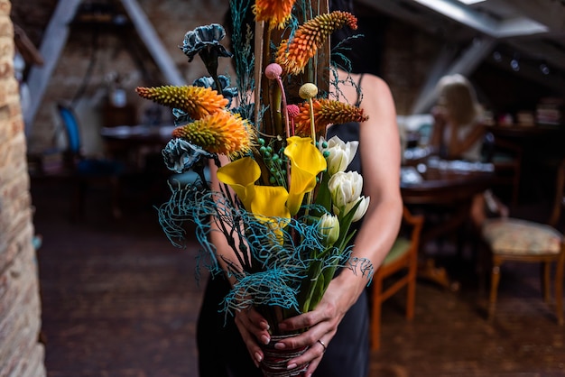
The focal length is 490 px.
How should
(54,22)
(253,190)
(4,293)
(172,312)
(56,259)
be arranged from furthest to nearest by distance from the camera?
(54,22), (56,259), (172,312), (4,293), (253,190)

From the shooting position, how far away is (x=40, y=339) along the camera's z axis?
2.22 meters

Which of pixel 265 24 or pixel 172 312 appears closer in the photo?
pixel 265 24

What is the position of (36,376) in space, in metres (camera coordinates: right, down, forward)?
(-1.01, 0.77, 2.01)

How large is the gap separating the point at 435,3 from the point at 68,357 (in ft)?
15.3

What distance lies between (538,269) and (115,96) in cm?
540

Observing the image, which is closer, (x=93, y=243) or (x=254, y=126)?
(x=254, y=126)

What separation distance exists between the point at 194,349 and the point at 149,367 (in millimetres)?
270

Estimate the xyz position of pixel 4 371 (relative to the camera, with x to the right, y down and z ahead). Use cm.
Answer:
(-92, 60, 162)

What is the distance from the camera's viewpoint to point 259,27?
2.44ft

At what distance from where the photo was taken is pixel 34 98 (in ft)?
20.5

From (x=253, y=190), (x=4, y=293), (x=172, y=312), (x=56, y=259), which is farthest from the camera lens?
(x=56, y=259)

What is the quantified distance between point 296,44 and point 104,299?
120 inches

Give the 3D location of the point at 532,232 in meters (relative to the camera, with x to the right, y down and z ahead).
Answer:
(1.52, 0.27, 2.98)

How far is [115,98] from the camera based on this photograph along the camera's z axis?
660 cm

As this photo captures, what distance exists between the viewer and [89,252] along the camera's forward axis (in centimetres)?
418

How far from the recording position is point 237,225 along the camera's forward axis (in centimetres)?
77

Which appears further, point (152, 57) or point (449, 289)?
point (152, 57)

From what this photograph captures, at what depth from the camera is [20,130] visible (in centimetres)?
187

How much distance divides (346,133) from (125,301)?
99.2 inches

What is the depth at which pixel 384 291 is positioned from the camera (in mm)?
3082

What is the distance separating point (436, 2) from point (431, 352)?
382 centimetres

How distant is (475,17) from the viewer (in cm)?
530
